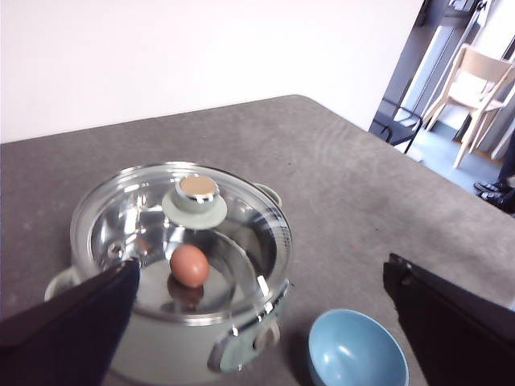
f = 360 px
Relative to the end effector, the bowl near (352, 350) falls on the right.
Looking down the gripper's axis, the fingertips are behind the lid near (153, 209) by 32.8 cm.
The distance from the camera to the bowl near (352, 350) is 46.3 cm.
